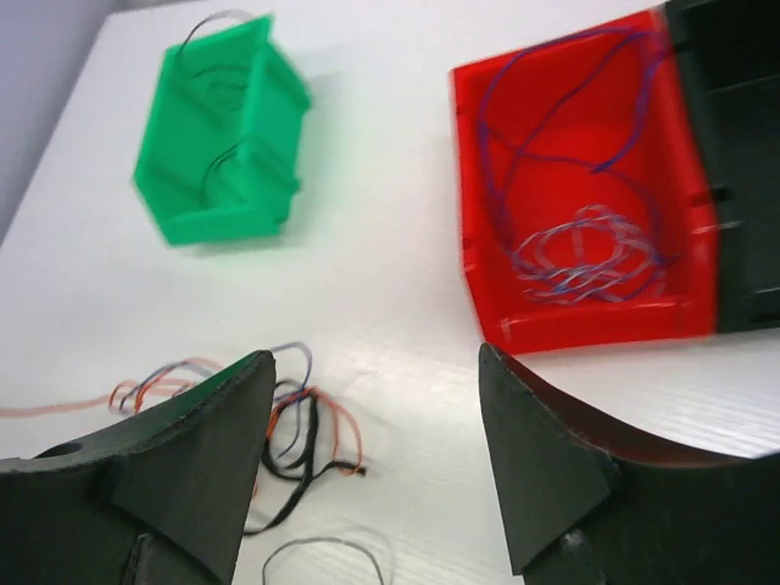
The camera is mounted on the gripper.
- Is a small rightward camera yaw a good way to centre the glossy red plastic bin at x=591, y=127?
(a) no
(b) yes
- b
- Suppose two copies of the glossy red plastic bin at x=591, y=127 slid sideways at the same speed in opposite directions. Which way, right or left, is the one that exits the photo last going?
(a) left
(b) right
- a
